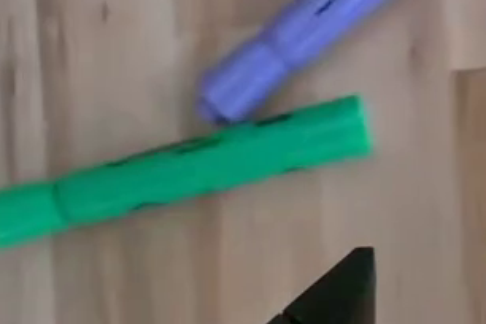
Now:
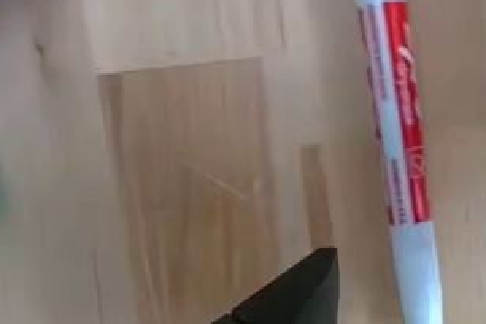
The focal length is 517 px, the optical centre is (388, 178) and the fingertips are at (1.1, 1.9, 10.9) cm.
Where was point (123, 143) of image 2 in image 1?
[465, 122]
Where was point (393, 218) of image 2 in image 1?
out of view
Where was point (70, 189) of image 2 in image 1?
[423, 149]
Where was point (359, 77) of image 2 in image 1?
out of view
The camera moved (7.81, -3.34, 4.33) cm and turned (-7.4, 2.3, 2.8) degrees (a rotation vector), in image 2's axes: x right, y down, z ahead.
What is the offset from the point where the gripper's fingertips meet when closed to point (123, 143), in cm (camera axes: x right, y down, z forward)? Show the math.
Match in image 1: (465, 122)
Lens distortion: small
Without the rotation = (465, 122) rotated by (7.4, -2.3, -2.8) degrees = (441, 50)
Parallax in x = 441 − 123 = 318 px
Pixels from centre = 441 − 388 = 53 px
Depth = (focal length × move right − pixels from centre × move ahead) ÷ parallax = (517 × 7.81 − 53 × 4.33) ÷ 318 = (4037.77 − 229.49) ÷ 318 = 3808.28 ÷ 318 = 12.0 cm
Right of the camera = (x − centre x) × depth ÷ focal length = (123 − 388) × 12.0 ÷ 517 = -6.2 cm
Down from the camera = (y − centre y) × depth ÷ focal length = (143 − 178) × 12.0 ÷ 517 = -0.8 cm
Offset = (right, down, depth) − fingertips = (-6.2, -0.8, 12.0) − (1.1, 1.9, 10.9) = (-7.3, -2.7, 1.1) cm
Between the fingers? no
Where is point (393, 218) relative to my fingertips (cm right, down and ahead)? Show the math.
Match in image 1: out of view, so can't triangulate
Estimated depth ≈ 11.9 cm
Right of the camera = (x − centre x) × depth ÷ focal length = (393 − 388) × 11.9 ÷ 517 = 0.1 cm
Down from the camera = (y − centre y) × depth ÷ focal length = (218 − 178) × 11.9 ÷ 517 = 0.9 cm
Offset = (right, down, depth) − fingertips = (0.1, 0.9, 11.9) − (1.1, 1.9, 10.9) = (-1.0, -1.0, 1.0) cm
Between the fingers? maybe
